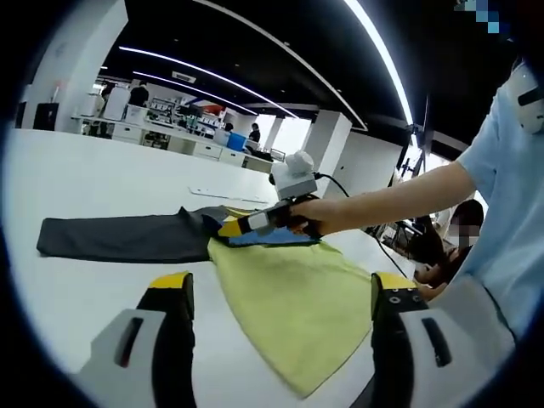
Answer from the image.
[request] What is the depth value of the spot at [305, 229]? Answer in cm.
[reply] 31.0
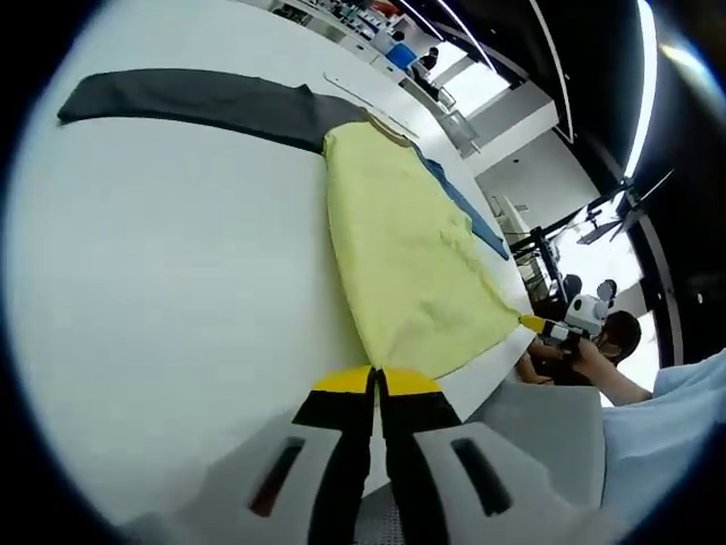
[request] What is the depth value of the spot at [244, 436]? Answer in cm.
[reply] 8.2
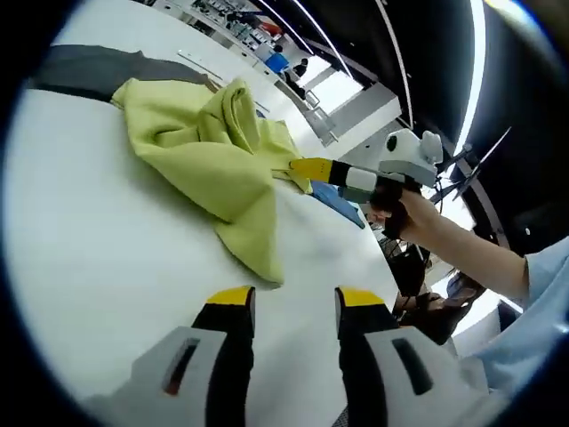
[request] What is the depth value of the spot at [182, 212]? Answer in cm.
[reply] 10.8
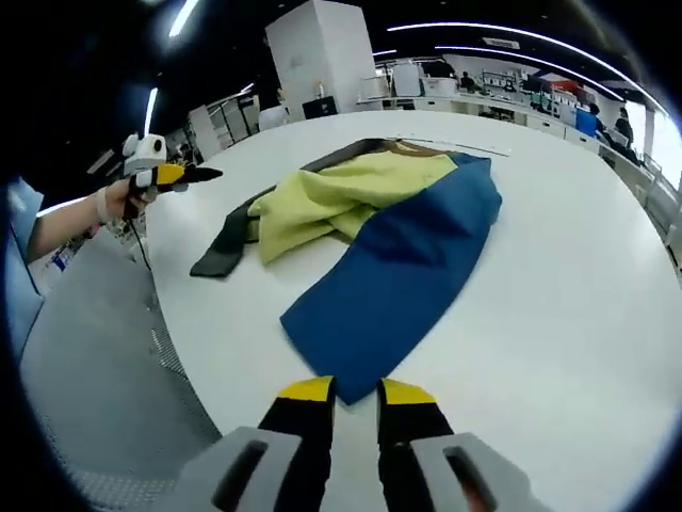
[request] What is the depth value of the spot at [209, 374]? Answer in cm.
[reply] 13.9
